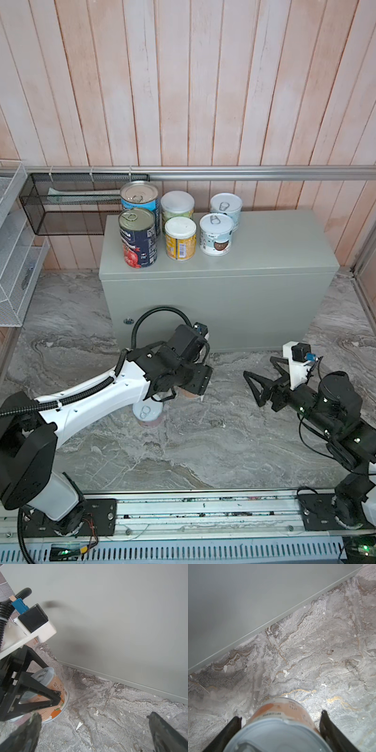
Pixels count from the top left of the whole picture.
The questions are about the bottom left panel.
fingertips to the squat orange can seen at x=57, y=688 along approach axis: 3.9 inches.
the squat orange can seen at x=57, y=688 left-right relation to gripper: Left.
